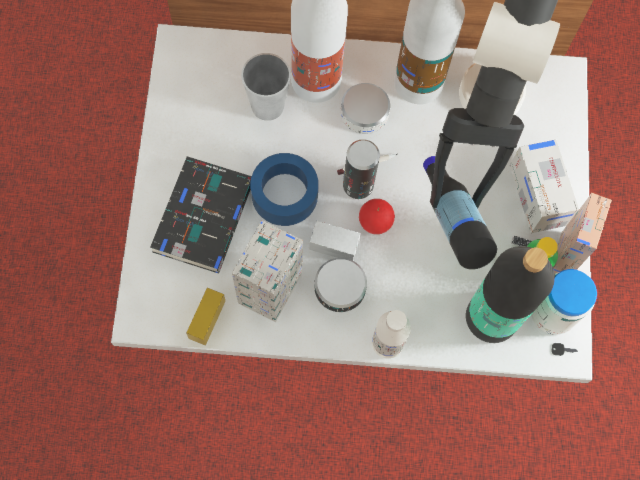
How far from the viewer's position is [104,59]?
2.590m

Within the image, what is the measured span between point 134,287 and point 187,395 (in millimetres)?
754

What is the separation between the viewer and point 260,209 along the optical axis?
162.2 centimetres

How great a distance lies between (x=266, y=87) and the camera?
171.5cm

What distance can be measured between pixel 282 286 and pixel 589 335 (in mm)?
517

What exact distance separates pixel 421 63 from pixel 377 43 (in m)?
0.193

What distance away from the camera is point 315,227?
1.609 m

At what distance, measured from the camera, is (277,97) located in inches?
63.73

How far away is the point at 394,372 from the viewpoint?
2336 millimetres

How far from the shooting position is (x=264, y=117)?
1.699 meters

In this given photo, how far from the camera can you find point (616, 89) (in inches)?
102.32

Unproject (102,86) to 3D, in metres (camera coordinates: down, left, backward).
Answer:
(-0.401, 0.568, -2.564)

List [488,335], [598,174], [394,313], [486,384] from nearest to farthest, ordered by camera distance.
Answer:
1. [394,313]
2. [488,335]
3. [486,384]
4. [598,174]

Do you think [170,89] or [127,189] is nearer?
[170,89]

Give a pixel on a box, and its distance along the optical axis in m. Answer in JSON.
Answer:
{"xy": [582, 233], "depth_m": 1.468}

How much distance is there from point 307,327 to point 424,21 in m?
0.518

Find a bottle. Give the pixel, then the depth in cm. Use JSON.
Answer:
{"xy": [462, 222], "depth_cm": 143.3}

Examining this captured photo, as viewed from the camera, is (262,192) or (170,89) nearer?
(262,192)

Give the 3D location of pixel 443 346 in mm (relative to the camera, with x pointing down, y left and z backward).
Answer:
(172, -200, -1589)
